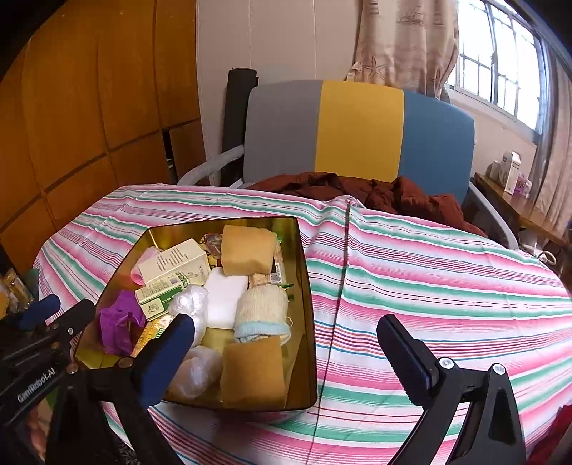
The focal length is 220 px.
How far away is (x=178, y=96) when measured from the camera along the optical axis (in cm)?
102.0

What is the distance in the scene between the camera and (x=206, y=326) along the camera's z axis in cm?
22.8

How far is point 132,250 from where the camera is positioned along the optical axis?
0.303 metres

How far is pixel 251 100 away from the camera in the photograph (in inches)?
36.86

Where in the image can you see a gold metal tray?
(304, 286)

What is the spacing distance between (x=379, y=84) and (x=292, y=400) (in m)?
1.268

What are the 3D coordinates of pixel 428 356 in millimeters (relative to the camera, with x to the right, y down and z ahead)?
(57, 42, 66)

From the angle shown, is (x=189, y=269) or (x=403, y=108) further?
(x=403, y=108)

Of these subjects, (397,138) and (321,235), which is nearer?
(321,235)

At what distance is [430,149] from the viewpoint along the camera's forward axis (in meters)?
0.738

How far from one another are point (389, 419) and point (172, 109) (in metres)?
1.566

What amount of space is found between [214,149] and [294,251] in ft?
4.655

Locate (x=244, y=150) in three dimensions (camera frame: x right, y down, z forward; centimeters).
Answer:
(-21.4, -52.7, 105.8)

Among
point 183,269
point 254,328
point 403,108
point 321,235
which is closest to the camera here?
point 254,328

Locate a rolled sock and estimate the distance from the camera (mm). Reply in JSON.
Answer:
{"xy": [263, 308], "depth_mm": 226}

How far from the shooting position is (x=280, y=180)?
76.0 cm

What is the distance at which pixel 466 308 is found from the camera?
26.0 cm

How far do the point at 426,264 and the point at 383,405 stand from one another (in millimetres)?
268

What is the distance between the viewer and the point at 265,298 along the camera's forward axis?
9.31 inches
